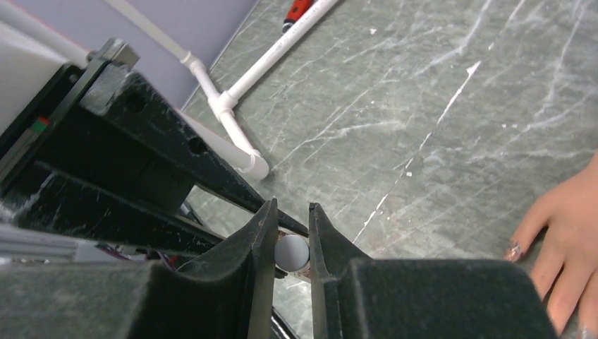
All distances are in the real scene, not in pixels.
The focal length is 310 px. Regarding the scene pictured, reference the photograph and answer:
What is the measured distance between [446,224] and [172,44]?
635 mm

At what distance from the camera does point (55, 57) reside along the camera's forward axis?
11.1 cm

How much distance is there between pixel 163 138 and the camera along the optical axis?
127 mm

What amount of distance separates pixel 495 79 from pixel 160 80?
25.44 inches

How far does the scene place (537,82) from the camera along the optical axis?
0.358 metres

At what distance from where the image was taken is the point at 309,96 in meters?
0.525

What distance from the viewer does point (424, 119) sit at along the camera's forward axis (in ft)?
1.347

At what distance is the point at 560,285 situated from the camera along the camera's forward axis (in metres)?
0.272

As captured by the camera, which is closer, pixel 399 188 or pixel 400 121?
pixel 399 188

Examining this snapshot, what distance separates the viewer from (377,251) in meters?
0.382

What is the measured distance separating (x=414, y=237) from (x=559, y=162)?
17.1 cm

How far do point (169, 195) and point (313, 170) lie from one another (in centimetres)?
31.5

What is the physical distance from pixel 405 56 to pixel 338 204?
243mm

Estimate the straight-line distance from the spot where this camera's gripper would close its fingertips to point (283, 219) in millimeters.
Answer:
19

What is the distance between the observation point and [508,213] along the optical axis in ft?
1.077

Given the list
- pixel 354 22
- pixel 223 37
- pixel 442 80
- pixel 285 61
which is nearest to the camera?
pixel 442 80

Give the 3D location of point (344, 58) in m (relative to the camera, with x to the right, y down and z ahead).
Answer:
(0.067, -0.185, 0.515)

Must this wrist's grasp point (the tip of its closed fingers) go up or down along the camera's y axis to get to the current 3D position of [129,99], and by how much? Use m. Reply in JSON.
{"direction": "up", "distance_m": 0.044}

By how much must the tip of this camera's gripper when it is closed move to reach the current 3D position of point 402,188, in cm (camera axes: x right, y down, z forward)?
(13.2, 0.8, 24.4)

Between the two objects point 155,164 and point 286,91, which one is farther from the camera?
point 286,91

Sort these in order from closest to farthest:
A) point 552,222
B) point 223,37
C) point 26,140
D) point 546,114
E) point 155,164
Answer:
point 26,140 < point 155,164 < point 552,222 < point 546,114 < point 223,37

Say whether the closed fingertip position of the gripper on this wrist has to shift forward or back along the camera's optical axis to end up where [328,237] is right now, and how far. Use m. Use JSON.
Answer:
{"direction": "back", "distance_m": 0.054}

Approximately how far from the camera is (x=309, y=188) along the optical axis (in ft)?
1.516

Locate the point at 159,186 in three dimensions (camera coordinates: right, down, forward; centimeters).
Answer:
(-7.5, 0.9, 15.7)

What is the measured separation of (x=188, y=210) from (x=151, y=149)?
18.95 inches

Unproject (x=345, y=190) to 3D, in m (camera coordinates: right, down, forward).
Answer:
(0.058, 0.031, 0.432)

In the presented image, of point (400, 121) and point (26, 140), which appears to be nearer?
point (26, 140)
